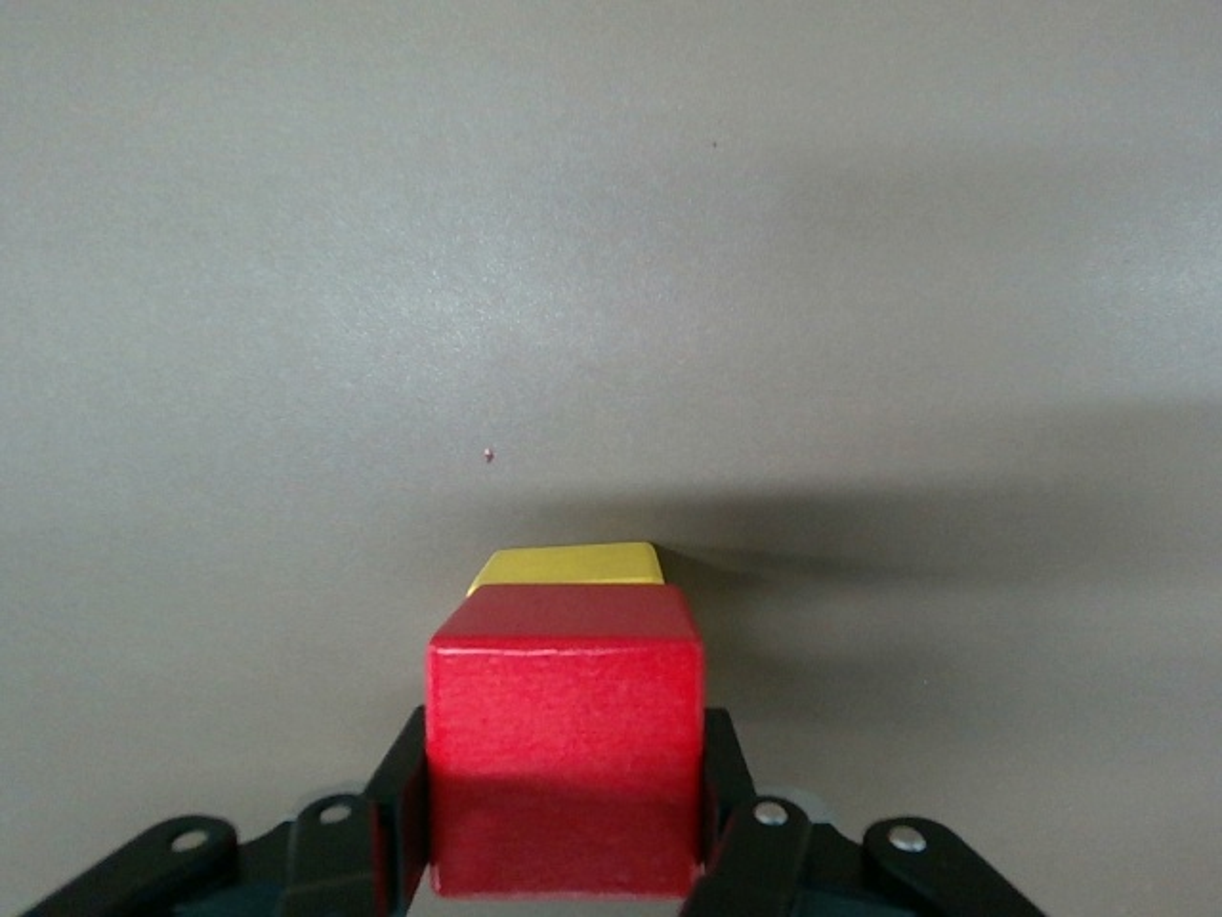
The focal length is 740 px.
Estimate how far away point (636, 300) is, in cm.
21.9
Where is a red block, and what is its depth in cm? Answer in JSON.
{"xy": [568, 738], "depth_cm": 13.4}
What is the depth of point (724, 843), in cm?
10.8
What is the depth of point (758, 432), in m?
0.22
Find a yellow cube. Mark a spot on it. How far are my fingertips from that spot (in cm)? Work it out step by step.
Where the fingertips would meet: at (570, 746), depth ≈ 16.4 cm
Yellow cube: at (568, 568), depth ≈ 19.8 cm
Forward = object depth − fingertip depth = 19.8 − 16.4 = 3.4 cm
Right of the fingertips ≈ -0.3 cm
Down from the fingertips ≈ -3.5 cm
Straight-line distance = √(forward² + right² + down²) = √(3.4² + (-0.3)² + (-3.5)²) = 4.9 cm
